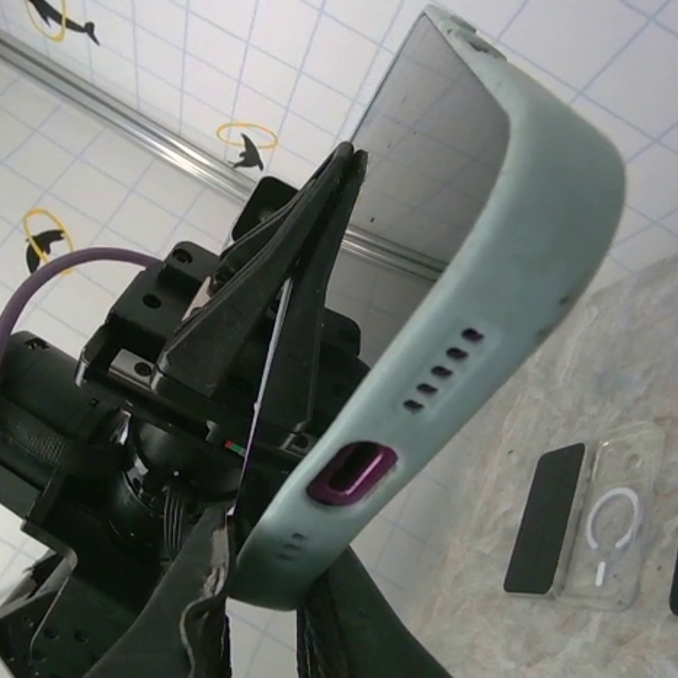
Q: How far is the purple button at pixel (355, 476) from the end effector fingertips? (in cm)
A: 3.6 centimetres.
